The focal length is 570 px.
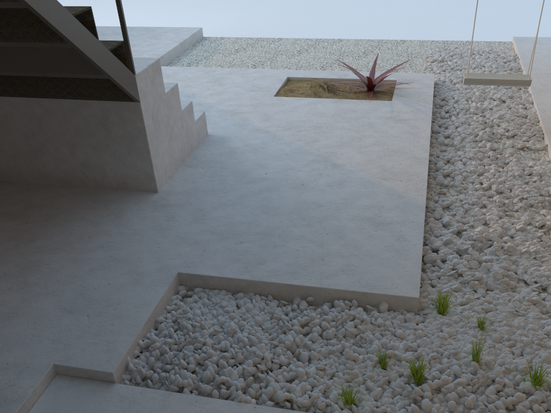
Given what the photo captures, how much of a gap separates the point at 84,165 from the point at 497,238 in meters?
2.52

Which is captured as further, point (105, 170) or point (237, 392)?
point (105, 170)

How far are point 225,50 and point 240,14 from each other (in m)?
5.09

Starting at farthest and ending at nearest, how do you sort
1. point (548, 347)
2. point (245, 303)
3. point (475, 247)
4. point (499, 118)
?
point (499, 118), point (475, 247), point (245, 303), point (548, 347)

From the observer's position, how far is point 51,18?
2.53 metres

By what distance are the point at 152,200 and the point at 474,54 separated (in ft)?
13.7

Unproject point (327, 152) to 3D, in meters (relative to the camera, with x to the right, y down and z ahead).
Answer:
(0.36, -0.38, 4.02)

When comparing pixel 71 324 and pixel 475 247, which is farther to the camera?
pixel 475 247

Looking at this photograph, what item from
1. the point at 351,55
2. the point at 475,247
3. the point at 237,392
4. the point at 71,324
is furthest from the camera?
the point at 351,55

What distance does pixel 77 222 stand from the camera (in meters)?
3.35

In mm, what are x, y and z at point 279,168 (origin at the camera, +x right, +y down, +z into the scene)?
(29, -247, 3826)

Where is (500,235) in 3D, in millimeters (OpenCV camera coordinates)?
(1247, 162, 3121)

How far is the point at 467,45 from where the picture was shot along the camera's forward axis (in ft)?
21.6

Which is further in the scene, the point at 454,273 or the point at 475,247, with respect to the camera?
the point at 475,247

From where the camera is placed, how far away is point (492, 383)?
86.5 inches

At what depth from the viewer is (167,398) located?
7.25 ft

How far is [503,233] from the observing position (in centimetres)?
311

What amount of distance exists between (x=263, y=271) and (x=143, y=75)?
1377 mm

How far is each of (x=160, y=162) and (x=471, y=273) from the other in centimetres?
199

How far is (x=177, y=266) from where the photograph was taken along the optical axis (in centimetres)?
290

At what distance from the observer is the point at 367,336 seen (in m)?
2.49

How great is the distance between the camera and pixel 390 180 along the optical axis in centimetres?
360

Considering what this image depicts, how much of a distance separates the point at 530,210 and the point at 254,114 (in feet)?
7.49
